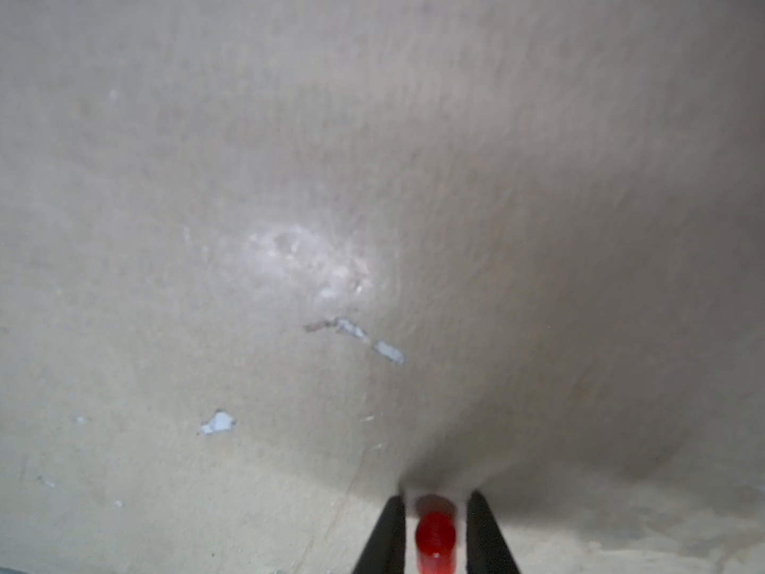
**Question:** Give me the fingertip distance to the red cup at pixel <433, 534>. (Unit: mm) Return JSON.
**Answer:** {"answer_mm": 3}

